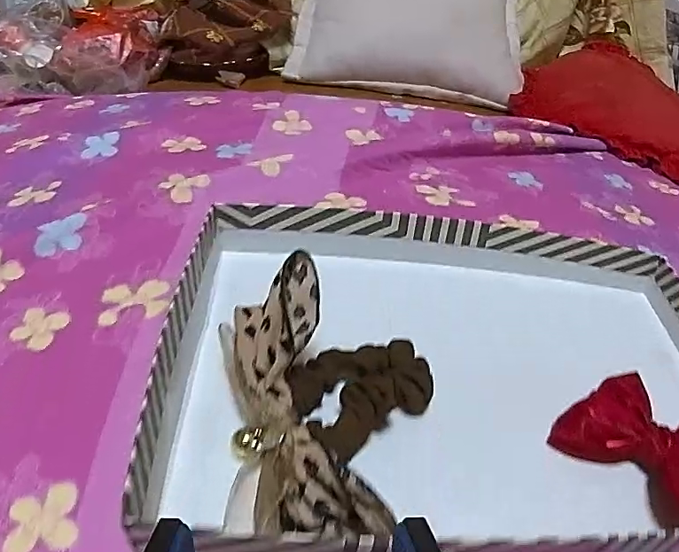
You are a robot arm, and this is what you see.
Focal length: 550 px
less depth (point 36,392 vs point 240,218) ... point 36,392
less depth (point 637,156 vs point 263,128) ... point 263,128
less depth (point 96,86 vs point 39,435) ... point 39,435
